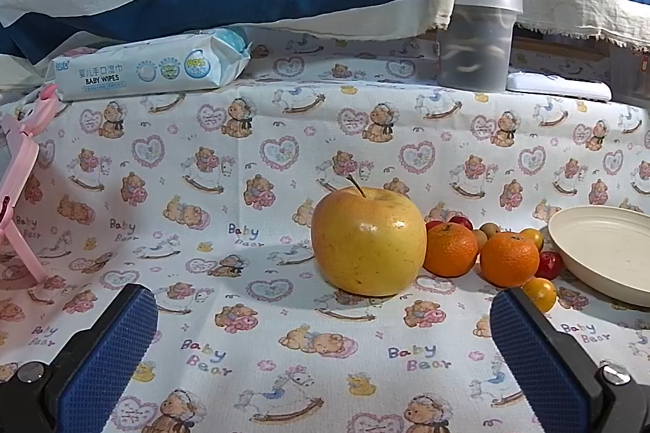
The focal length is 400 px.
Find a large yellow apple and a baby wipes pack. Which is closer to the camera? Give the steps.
Large yellow apple: at (367, 232), depth ≈ 26.7 cm
Baby wipes pack: at (210, 58), depth ≈ 33.8 cm
Comparison: 26.7 < 33.8
Answer: large yellow apple
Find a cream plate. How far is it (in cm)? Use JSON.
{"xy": [631, 256], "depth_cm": 30.3}
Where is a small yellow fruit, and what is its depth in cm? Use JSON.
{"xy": [539, 290], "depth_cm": 24.6}
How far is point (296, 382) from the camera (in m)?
0.205
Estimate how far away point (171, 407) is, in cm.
17.7
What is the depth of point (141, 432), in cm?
15.7
